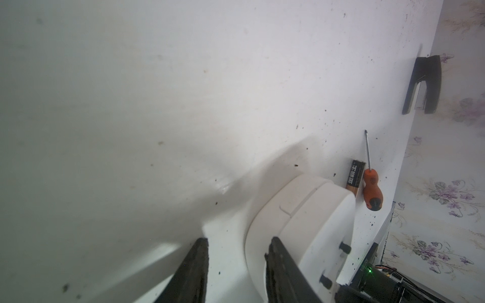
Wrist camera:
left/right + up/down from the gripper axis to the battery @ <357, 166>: Right 15.3 cm; down 3.0 cm
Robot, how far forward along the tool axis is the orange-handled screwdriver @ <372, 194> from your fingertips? Approx. 15.6 cm
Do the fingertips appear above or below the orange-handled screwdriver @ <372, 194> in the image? Below
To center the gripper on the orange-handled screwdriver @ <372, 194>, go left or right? Right
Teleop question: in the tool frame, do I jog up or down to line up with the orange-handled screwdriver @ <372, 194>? Down
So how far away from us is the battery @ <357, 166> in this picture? Approx. 22.1 cm
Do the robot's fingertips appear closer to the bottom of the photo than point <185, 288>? No
